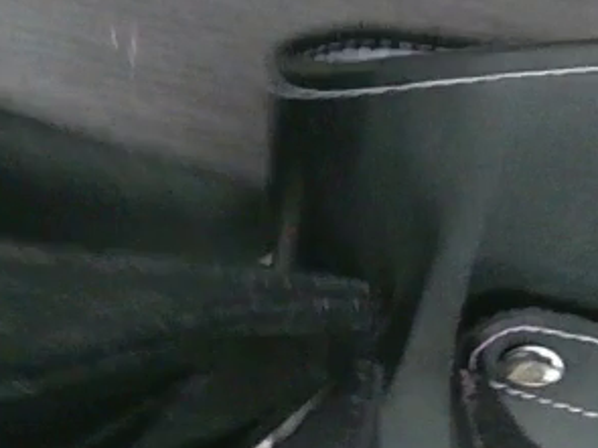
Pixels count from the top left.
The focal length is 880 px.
<question>how far is point x=371, y=69 from point x=471, y=378 in real life
Measure in cm. Tell me briefly.</question>
<answer>Point x=471, y=378 and point x=371, y=69 are 5.0 centimeters apart.</answer>
<question>How far is point x=471, y=104 from where the picture was taken? Measure in cm. Tell me briefly.</question>
<answer>Looking through the camera, point x=471, y=104 is about 12.3 centimeters away.</answer>
<question>What distance is point x=471, y=378 from the camera at? Measure in cm. Tell me briefly.</question>
<answer>Along the camera's viewing axis, point x=471, y=378 is 13.5 centimeters out.</answer>
<question>Checking: how far is point x=440, y=296 from my camera right now? Measure in cm. Answer in a sentence.</question>
<answer>As far as I can tell, point x=440, y=296 is 13.9 centimeters from the camera.</answer>
<question>What's the camera depth reading for point x=371, y=69? Measure in cm. Answer in a sentence.</question>
<answer>From the viewpoint of this photo, point x=371, y=69 is 12.5 centimeters away.</answer>
<question>From the camera, how far is point x=388, y=146? Measure in cm. Tell me briefly.</question>
<answer>The range from the camera to point x=388, y=146 is 12.8 centimeters.</answer>
<question>Work out how far point x=528, y=359 is from the camera's viewpoint. Measure in cm. Tell me briefly.</question>
<answer>Along the camera's viewing axis, point x=528, y=359 is 13.8 centimeters out.</answer>
<question>Find the depth of point x=489, y=53. Measure in cm. Tell me briefly.</question>
<answer>Point x=489, y=53 appears at a camera distance of 12.2 centimeters.</answer>
